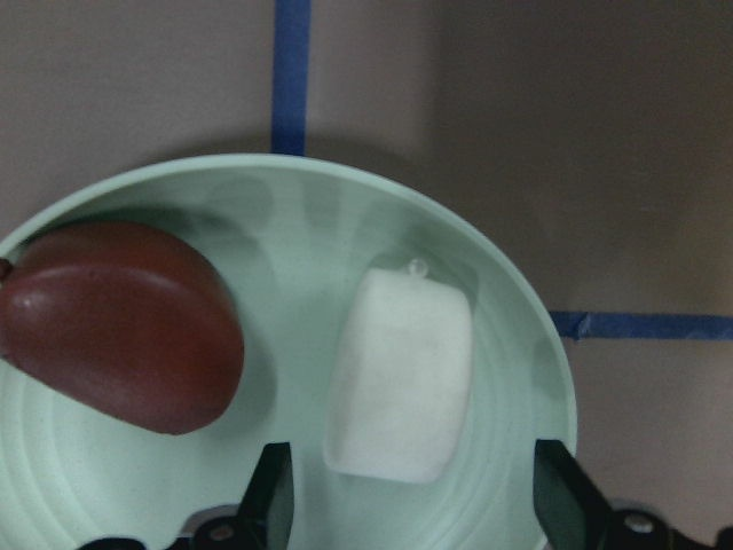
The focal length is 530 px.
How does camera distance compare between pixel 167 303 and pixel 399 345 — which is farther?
pixel 399 345

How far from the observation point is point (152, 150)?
156 millimetres

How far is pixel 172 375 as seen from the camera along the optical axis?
134 millimetres

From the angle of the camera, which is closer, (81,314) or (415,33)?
(81,314)

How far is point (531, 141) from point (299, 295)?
0.089 m

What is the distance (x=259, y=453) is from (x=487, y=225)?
4.43 inches

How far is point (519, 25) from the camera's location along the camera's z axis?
6.18 inches

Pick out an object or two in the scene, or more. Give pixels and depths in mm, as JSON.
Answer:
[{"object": "white bun", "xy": [402, 391], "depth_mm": 153}, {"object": "reddish-brown bun", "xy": [120, 338], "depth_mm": 127}]

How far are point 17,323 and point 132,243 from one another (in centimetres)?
3.0

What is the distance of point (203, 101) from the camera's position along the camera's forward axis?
0.154 metres

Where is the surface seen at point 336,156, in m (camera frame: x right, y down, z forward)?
(-0.010, -0.037, 0.162)

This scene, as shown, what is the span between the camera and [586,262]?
0.603 ft

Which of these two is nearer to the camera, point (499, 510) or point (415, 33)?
point (415, 33)

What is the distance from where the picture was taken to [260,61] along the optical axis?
5.98 inches

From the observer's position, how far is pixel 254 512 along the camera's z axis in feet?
0.381

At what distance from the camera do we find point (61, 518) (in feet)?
0.591

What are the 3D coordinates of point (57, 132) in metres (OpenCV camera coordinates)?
(-0.089, -0.042, 0.152)

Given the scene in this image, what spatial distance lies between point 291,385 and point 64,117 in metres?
0.107
